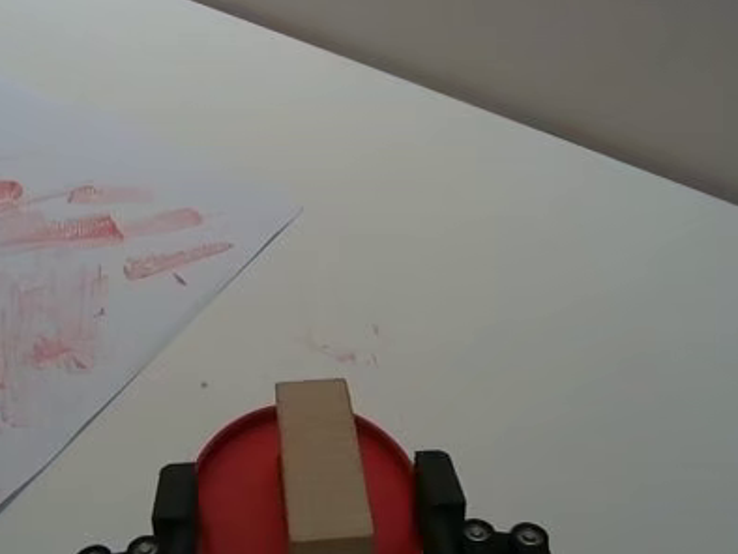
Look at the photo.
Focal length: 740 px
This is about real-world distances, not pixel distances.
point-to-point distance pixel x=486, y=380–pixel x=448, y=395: 0.6 in
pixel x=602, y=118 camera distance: 13.9 in
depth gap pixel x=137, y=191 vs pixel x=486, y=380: 1.7 in
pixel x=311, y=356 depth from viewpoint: 9.3 in
